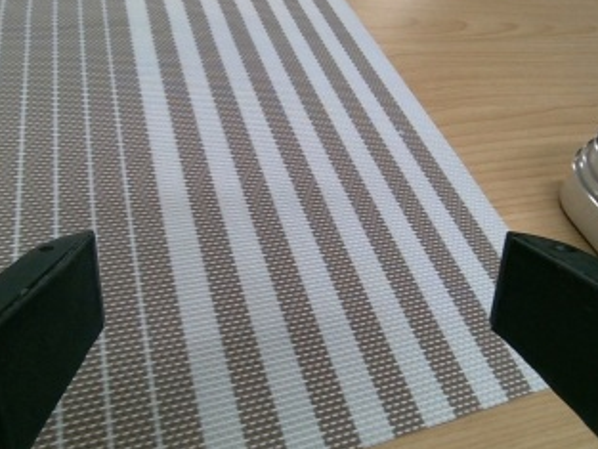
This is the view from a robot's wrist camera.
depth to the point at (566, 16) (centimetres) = 37.2
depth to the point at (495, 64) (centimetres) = 29.0
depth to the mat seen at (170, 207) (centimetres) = 15.7
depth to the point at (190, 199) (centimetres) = 16.2
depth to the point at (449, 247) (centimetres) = 18.1
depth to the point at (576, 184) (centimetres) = 20.2
